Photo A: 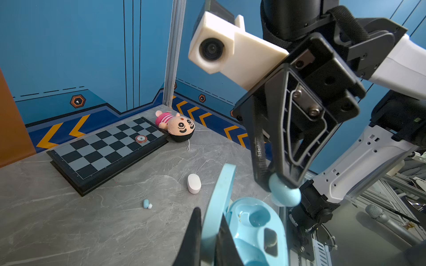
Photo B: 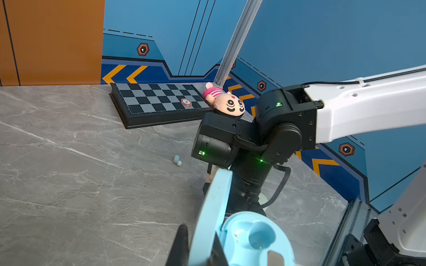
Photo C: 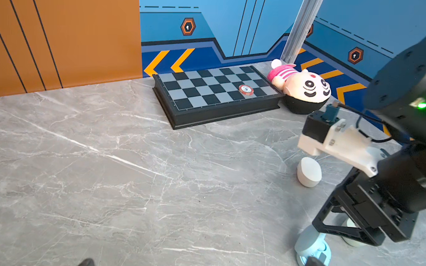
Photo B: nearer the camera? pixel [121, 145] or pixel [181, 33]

pixel [121, 145]

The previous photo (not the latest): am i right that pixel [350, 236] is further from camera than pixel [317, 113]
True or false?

true

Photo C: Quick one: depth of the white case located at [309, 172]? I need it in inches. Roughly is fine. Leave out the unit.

16

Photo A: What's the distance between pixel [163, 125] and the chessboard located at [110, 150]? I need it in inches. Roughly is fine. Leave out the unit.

8

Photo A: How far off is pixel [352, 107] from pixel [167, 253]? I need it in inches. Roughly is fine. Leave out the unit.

16

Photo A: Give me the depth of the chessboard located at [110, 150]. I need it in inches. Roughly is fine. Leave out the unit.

18

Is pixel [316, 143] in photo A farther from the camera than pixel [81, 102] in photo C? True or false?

false

